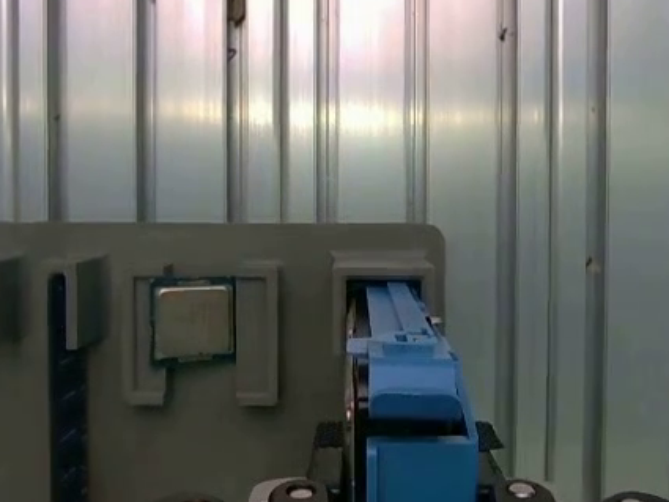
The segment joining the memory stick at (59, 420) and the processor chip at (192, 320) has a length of 66 mm.
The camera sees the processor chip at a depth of 260 mm.
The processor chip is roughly 33 mm across.
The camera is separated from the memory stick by 250 mm.
